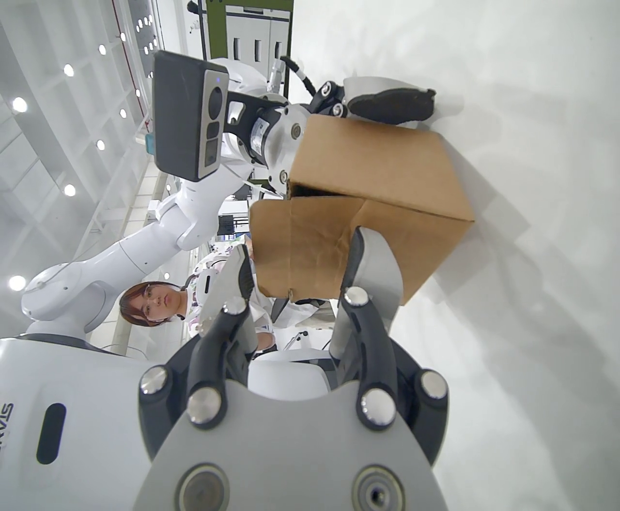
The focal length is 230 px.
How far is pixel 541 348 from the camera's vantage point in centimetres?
9.6

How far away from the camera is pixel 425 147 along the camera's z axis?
133mm

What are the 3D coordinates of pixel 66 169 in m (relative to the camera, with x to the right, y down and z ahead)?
(-4.374, -1.254, 3.832)

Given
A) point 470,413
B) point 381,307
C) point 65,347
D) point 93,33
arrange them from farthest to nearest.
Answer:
point 93,33 → point 65,347 → point 470,413 → point 381,307

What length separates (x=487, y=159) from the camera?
0.115 meters

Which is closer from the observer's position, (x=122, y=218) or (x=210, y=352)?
(x=210, y=352)

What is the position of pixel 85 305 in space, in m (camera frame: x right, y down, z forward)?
(-0.434, 0.129, 0.416)

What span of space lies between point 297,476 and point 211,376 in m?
0.032

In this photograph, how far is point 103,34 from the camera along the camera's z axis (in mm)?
4207

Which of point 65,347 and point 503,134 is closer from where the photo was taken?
point 503,134

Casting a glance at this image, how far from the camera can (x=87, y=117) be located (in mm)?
4131

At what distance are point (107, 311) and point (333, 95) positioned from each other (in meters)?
0.587

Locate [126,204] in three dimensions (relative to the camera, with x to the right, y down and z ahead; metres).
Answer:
(-4.125, -0.785, 5.044)

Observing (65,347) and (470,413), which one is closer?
(470,413)

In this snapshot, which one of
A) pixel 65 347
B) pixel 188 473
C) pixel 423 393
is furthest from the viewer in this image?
pixel 65 347

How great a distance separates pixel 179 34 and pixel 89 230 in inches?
170.28

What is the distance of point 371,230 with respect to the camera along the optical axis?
114 mm

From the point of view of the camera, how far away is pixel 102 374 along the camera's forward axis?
320 mm

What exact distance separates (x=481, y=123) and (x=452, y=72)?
38 millimetres

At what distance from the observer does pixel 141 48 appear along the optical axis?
15.670 ft

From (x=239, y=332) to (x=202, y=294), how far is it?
34.40 inches

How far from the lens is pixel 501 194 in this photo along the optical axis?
0.361ft

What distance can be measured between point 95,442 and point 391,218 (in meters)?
0.451
